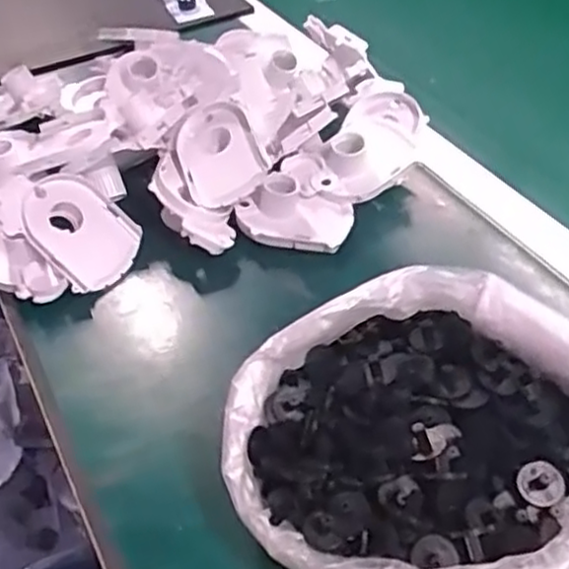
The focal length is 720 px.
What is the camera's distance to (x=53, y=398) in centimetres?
46.3

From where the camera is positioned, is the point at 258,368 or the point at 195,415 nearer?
the point at 258,368

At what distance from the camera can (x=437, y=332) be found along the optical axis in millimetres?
389

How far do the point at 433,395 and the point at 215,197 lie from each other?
23.5 centimetres

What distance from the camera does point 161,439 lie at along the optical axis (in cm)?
43.7

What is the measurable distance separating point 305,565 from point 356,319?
12.2 cm

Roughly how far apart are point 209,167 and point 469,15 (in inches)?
44.01

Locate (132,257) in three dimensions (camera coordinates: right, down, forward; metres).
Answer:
(-0.111, -0.019, 0.522)

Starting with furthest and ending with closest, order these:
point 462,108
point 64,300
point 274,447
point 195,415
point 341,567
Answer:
1. point 462,108
2. point 64,300
3. point 195,415
4. point 274,447
5. point 341,567

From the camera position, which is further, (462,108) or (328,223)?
(462,108)

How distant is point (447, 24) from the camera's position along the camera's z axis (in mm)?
1505

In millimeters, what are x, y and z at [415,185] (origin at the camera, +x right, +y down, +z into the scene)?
(102, -77, 570)

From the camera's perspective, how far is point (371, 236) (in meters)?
0.550

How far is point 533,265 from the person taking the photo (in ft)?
1.737

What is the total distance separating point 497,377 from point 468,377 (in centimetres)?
1.4

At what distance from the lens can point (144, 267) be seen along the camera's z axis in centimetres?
53.4

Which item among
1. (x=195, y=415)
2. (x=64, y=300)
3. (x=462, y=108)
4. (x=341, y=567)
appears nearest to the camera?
(x=341, y=567)

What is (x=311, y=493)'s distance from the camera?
347 mm

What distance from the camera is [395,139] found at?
1.858ft

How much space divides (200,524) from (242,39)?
452 millimetres

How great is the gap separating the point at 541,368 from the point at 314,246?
0.196 m

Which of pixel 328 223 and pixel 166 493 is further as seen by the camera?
pixel 328 223

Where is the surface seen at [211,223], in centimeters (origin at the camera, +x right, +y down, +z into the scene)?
(-5.3, -4.5, 52.3)
